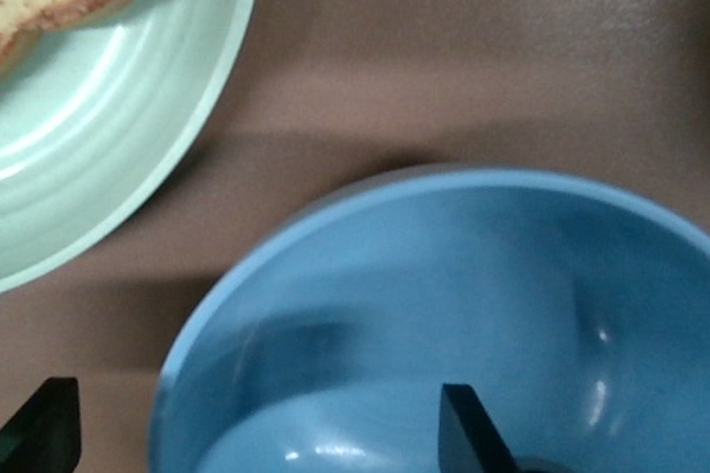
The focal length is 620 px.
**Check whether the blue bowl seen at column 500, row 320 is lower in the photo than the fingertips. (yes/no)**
No

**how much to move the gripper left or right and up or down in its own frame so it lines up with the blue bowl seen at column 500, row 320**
Right by 67 mm; up by 23 mm

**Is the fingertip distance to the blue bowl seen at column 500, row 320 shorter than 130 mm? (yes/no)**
Yes

